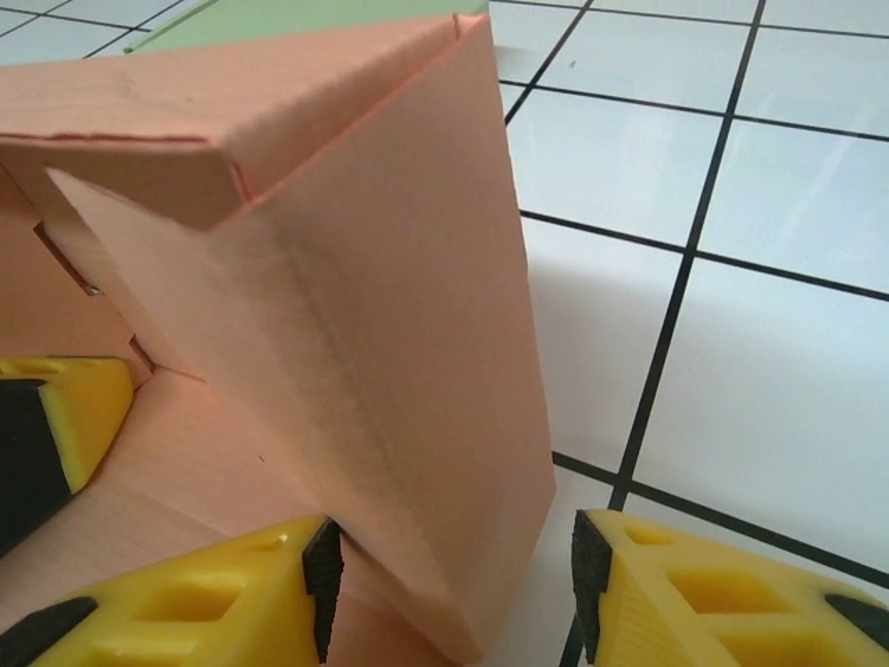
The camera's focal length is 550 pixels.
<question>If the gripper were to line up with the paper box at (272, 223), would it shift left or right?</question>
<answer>left</answer>
